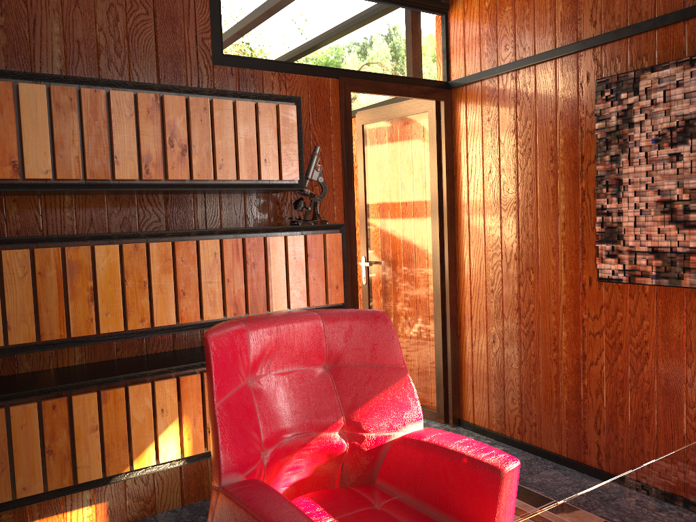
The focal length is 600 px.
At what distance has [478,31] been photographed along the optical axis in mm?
3187

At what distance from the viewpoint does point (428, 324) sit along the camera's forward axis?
3.59 meters

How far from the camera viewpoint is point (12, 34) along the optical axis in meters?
2.22

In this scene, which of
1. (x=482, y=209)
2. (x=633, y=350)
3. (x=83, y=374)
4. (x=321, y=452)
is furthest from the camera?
(x=482, y=209)

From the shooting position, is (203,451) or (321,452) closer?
(321,452)

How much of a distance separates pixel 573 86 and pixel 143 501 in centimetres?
261

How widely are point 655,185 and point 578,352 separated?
85 cm

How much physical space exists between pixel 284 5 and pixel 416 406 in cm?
204

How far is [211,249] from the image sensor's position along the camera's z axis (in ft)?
7.65

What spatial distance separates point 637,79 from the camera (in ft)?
7.95

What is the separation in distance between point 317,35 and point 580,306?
5.90 ft

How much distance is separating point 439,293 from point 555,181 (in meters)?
0.97

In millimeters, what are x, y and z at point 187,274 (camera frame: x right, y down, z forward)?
(-608, 50, 2281)

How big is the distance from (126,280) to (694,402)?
222 centimetres

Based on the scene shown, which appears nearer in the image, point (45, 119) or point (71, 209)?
point (45, 119)

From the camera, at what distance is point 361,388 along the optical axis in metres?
1.71

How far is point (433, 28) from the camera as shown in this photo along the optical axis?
334 centimetres

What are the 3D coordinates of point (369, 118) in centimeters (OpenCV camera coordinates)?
(14, -90, 380)

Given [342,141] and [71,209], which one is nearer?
[71,209]

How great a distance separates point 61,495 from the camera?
2087 mm

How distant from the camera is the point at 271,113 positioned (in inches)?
96.4

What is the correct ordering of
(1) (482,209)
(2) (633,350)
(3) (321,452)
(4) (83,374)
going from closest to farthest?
(3) (321,452), (4) (83,374), (2) (633,350), (1) (482,209)

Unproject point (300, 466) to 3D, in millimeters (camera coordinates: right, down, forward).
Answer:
(-136, 585, 1716)
